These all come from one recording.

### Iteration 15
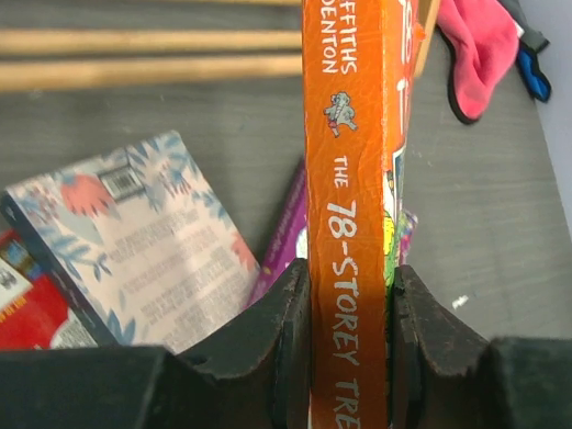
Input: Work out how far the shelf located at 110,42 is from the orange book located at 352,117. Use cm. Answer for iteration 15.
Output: 30 cm

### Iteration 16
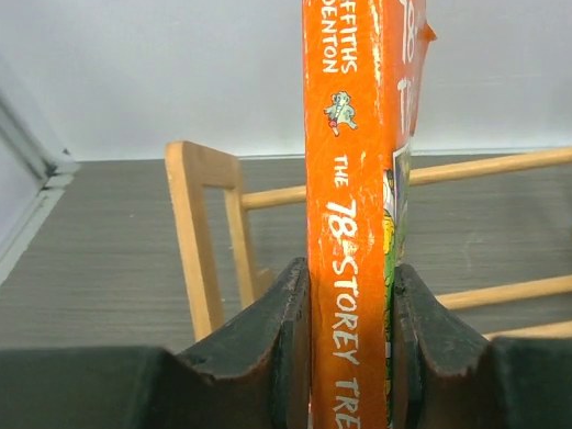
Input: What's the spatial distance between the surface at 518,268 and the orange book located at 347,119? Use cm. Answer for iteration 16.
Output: 43 cm
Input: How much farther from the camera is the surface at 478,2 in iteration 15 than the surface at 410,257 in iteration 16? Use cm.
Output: 11 cm

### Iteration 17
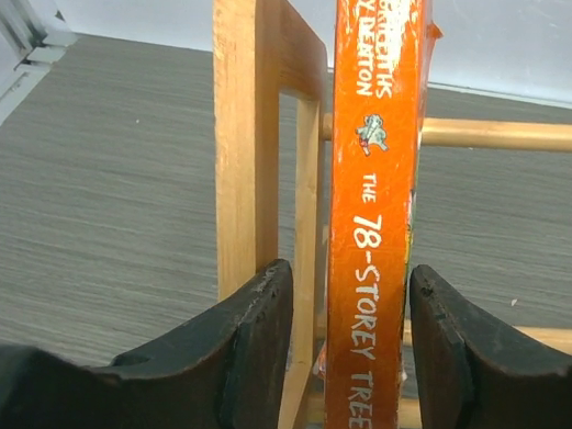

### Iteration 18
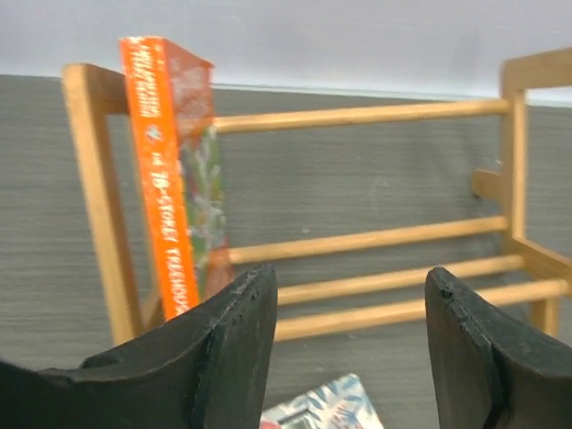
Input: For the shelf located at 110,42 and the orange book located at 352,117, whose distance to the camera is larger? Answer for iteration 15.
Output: the shelf
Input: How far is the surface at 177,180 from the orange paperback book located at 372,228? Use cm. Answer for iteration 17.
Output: 31 cm
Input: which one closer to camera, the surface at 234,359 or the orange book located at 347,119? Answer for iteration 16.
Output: the surface at 234,359
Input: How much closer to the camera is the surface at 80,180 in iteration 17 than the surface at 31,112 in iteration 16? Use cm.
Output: 29 cm
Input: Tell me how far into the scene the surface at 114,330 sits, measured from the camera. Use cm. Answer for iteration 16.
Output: 53 cm
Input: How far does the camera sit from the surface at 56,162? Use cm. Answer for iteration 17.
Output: 44 cm
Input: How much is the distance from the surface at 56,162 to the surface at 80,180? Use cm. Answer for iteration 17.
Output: 3 cm
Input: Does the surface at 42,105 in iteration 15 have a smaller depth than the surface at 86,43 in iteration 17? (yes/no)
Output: yes
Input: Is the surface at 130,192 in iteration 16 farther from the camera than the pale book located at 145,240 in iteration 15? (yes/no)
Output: yes
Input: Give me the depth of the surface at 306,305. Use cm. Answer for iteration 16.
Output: 12 cm
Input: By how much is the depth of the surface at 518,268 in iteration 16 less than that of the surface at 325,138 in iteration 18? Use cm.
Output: 11 cm
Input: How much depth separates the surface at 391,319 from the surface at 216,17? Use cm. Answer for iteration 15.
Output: 35 cm
